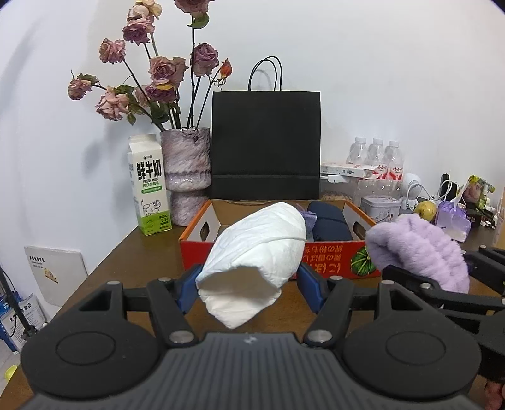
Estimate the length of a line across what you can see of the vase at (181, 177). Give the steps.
Actual span ≈ 10.9 cm
Opposite edges: (165, 178), (210, 176)
Apparent span = √((210 - 165)² + (178 - 176)²) = 45 px
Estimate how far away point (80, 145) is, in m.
0.609
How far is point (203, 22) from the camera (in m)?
0.316
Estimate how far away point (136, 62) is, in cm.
54.2
